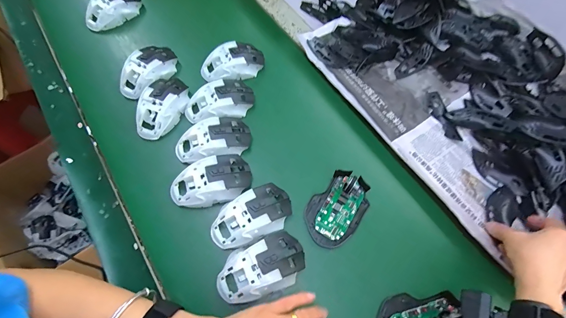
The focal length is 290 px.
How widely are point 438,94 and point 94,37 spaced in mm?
662

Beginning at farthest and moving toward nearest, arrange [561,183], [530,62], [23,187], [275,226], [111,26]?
1. [23,187]
2. [111,26]
3. [530,62]
4. [561,183]
5. [275,226]

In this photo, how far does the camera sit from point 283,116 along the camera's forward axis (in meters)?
0.50

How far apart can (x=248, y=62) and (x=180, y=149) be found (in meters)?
0.20

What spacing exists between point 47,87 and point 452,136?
2.307ft

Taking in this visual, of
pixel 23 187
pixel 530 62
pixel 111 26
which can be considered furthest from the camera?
pixel 23 187

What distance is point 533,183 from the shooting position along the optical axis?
0.45 metres

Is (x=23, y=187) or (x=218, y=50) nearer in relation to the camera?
(x=218, y=50)

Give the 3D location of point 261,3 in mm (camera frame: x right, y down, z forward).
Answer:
(-47, -336, 619)

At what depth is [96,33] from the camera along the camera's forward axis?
55.6cm

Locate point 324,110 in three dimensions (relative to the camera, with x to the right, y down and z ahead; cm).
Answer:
(7.0, -8.3, 49.6)

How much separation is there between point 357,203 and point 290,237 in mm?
114

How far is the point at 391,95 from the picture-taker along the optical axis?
534mm

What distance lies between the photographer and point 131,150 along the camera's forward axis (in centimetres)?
58.7

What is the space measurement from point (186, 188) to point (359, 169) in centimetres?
26.3

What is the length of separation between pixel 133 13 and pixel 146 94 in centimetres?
23.6

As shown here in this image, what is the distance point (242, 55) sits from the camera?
0.51 meters

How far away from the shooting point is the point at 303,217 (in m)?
0.42

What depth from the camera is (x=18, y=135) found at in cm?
97.1

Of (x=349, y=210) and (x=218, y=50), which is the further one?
(x=218, y=50)

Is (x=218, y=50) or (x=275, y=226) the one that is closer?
(x=275, y=226)

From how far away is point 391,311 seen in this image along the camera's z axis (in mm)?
379

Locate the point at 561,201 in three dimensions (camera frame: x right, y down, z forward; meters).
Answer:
(0.421, 0.064, 0.450)
